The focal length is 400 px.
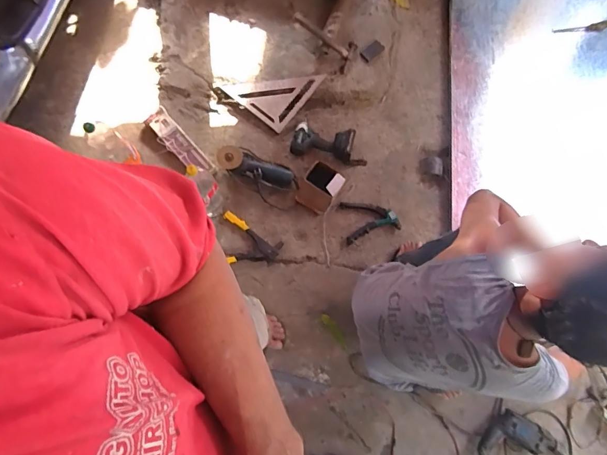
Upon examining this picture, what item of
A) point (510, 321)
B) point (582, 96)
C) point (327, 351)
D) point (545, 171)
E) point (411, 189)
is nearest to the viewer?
point (510, 321)

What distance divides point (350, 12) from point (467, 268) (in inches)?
56.43

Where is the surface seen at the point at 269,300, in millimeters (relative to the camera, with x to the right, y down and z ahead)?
(-125, 269, 1457)

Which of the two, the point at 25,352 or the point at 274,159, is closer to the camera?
the point at 25,352

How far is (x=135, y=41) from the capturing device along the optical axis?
5.688 feet

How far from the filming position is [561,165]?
184.0 centimetres

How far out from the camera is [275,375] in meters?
1.390

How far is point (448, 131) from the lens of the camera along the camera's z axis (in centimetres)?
171.4

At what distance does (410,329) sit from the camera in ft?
3.138

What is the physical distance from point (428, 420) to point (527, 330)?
2.606 feet

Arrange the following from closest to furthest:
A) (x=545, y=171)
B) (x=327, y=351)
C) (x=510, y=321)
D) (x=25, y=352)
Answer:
(x=25, y=352), (x=510, y=321), (x=327, y=351), (x=545, y=171)

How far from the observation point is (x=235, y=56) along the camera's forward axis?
1673mm

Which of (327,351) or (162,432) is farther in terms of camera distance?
(327,351)

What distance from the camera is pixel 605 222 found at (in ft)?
6.009

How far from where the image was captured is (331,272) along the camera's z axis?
4.841 ft

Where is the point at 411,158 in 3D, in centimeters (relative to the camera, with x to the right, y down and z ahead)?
(43.6, -27.9, 162.6)

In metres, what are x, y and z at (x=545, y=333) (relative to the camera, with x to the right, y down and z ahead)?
(0.452, 0.199, 0.755)

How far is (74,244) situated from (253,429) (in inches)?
9.12

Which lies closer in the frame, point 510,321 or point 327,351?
point 510,321

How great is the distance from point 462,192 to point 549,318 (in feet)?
2.759

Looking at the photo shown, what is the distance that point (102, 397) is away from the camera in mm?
199

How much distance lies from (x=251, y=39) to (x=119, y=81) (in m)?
0.585

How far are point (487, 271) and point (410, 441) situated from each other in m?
0.865
